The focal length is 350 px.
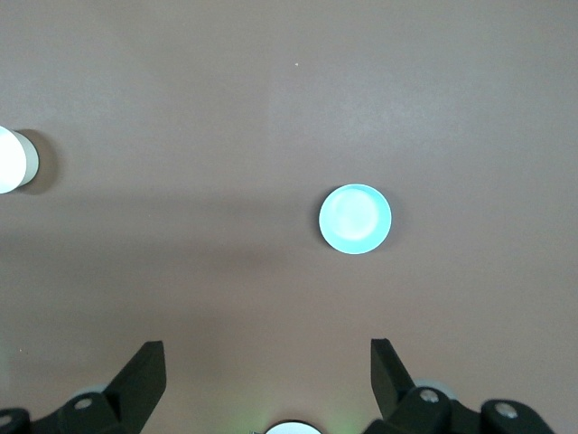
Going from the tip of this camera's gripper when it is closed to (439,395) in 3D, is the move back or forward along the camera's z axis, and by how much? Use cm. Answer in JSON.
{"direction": "back", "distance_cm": 6.1}

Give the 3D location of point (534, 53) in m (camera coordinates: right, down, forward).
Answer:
(0.392, -0.265, 0.558)

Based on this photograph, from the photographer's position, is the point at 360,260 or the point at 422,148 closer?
the point at 422,148

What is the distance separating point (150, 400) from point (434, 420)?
0.339ft

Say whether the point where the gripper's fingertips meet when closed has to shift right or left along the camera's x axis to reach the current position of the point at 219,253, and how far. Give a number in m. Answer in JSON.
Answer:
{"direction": "left", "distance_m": 0.126}

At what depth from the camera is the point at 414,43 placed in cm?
56.8

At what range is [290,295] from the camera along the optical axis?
0.67 meters

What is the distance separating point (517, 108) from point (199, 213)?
1.899 ft

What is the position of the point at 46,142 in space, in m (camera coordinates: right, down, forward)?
(-0.455, -0.141, 0.643)

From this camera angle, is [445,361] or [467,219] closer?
[467,219]

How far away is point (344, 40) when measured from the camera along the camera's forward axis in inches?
22.59

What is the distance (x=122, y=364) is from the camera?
0.73 metres

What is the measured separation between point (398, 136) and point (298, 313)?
1.228 ft

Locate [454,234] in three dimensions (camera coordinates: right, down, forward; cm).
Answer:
(29.3, 2.9, 62.5)

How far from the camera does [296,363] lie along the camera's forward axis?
0.70 m

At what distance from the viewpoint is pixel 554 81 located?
0.56 metres

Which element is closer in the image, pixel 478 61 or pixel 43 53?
pixel 478 61

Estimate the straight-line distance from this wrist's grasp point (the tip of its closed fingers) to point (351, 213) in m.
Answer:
0.48

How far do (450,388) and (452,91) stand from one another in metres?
0.56

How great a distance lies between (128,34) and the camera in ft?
1.95

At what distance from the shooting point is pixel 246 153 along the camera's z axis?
2.040ft

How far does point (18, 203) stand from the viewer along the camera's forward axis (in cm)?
67.2

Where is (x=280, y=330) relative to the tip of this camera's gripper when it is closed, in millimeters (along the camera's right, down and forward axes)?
(-11, 160, 522)

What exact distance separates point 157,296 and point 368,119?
51.9cm

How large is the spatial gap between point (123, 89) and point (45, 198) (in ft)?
0.86
